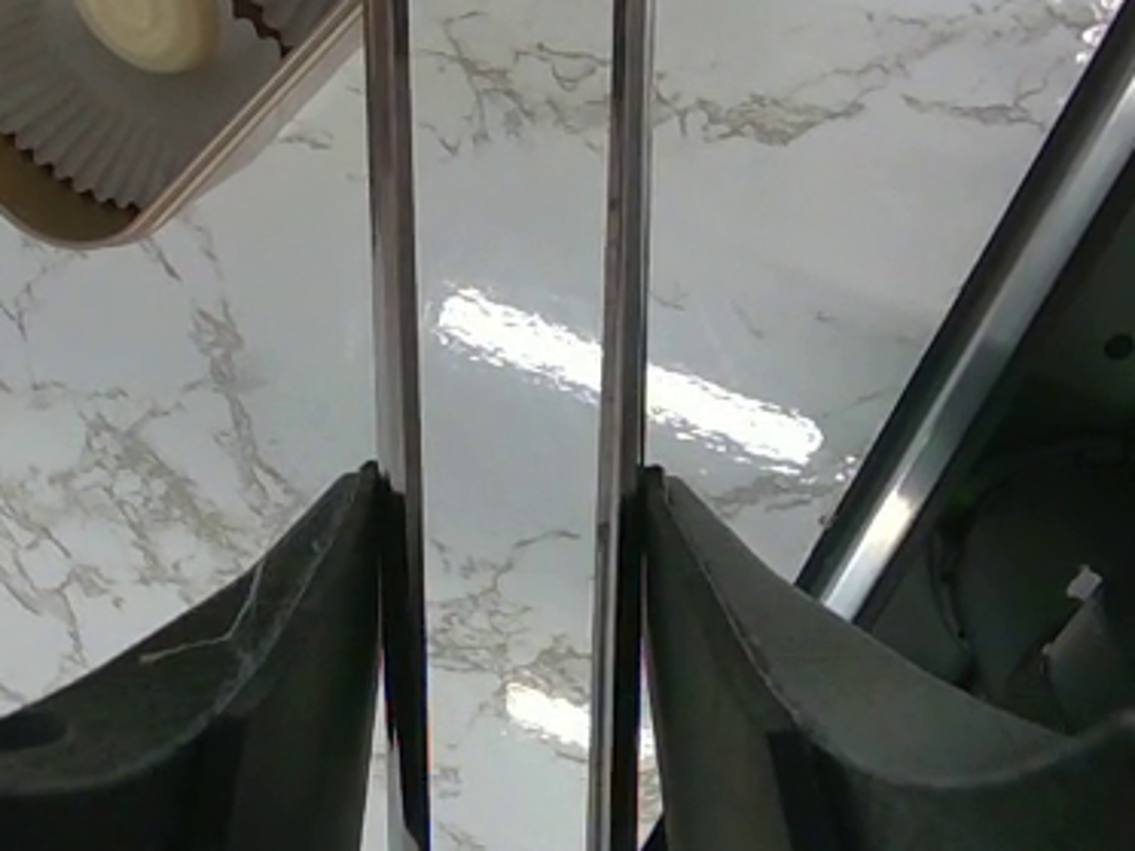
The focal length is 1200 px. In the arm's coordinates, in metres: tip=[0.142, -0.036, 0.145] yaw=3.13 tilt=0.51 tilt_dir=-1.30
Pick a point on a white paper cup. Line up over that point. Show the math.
White paper cup: pixel (99, 120)
Going straight down, the gripper lands at: (607, 203)
Gap right in the picture ≈ -0.111 m
Gap up in the picture ≈ 0.022 m
Picture right, in the arm's axes = (cos(yaw), sin(yaw)) = (cos(3.13), sin(3.13)) = (-1.000, 0.012)
Picture up, in the arm's axes = (-sin(yaw), cos(yaw)) = (-0.012, -1.000)
Move = gap right × picture right + gap up × picture up = -0.111 × (-1.000, 0.012) + 0.022 × (-0.012, -1.000) = (0.111, -0.023) m
New position = tip + move = (0.142, -0.036) + (0.111, -0.023) = (0.253, -0.059) m
Length of the move = √(0.111² + (-0.023)²) = 0.113 m
Lined up before moving (within 0.02 m)? 0.113 ≥ 0.02, so no
